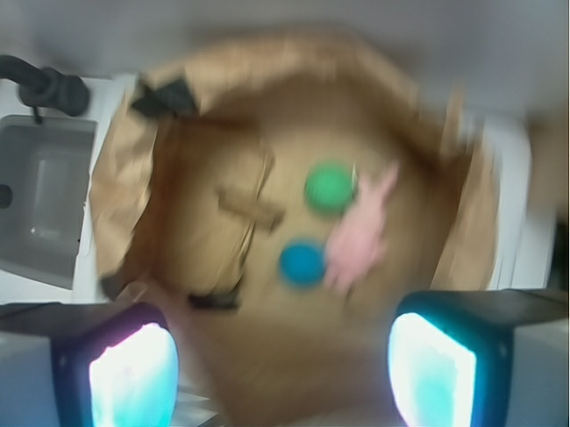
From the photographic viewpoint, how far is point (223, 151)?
27.5cm

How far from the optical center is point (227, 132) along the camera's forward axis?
27.6 cm

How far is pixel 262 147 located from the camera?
273 mm

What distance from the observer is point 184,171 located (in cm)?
27.5

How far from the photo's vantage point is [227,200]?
0.27 m

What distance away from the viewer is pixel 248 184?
0.27 m

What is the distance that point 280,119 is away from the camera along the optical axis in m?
0.27

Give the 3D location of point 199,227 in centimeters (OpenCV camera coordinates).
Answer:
(-6.7, 0.9, 27.5)

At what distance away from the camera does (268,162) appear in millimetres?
273

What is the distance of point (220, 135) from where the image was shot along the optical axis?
27.5 cm
